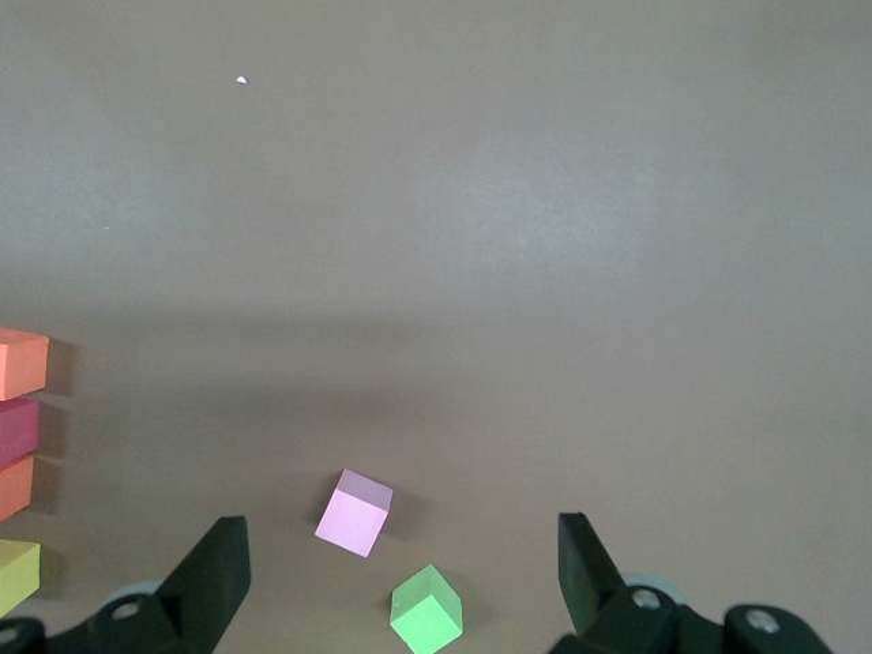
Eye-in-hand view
the on-screen vertical direction for getting the green cube located at (425, 605) to the pink block located at (19, 414) is up
If the robot picked up the pink cube located at (359, 507), it would carry it to the pink block located at (19, 414) by moving it to the left in the frame.
In this photo, the way the pink block located at (19, 414) must go, left or right, to reach the green cube located at (425, 605) is right.
